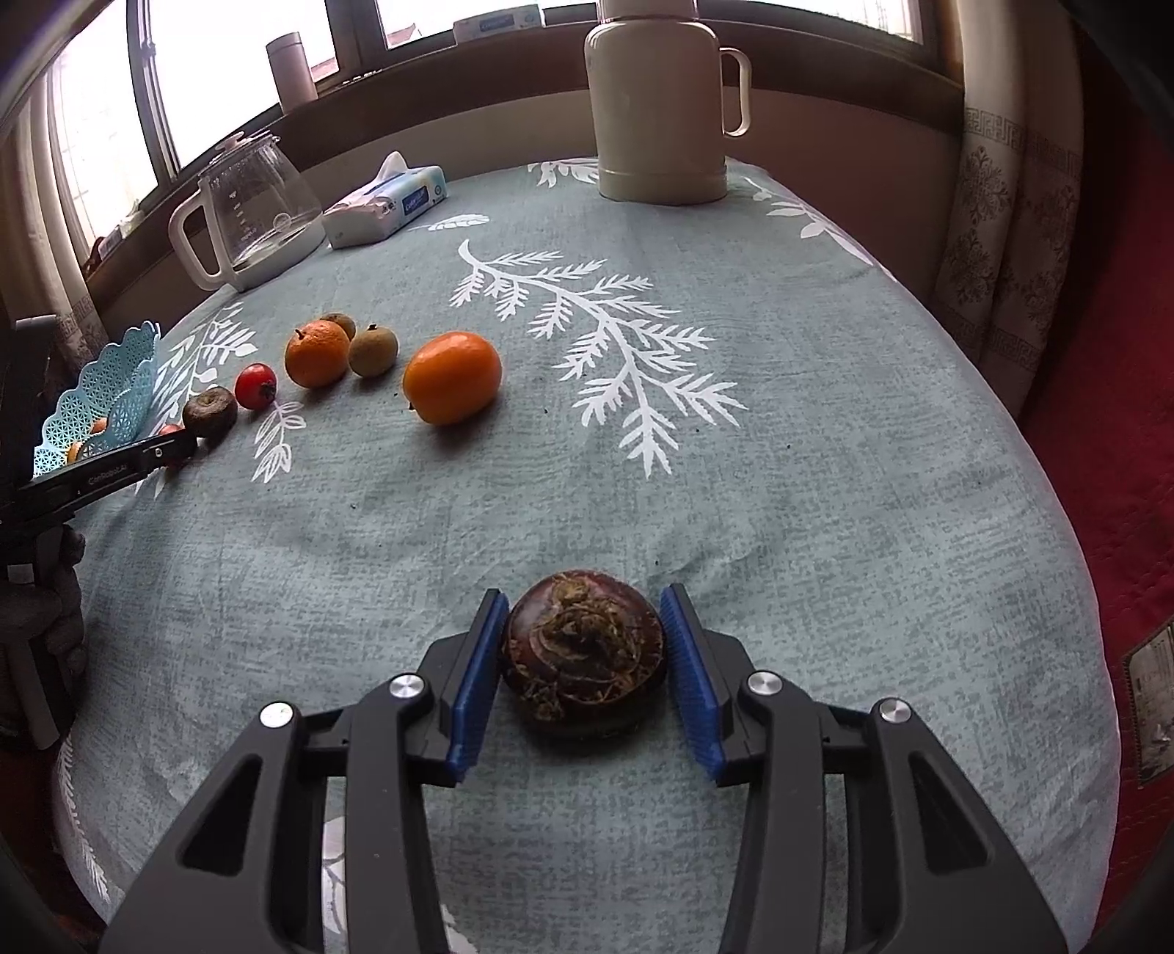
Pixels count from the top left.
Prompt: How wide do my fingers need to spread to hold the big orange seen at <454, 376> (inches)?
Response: It's about 1.6 inches across.

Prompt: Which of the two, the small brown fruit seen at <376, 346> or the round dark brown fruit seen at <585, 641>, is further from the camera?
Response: The small brown fruit is the farther one.

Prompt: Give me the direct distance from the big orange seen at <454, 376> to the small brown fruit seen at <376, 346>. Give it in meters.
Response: It's about 0.077 meters.

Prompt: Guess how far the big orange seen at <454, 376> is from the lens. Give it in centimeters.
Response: Depth: 16.7 centimeters.

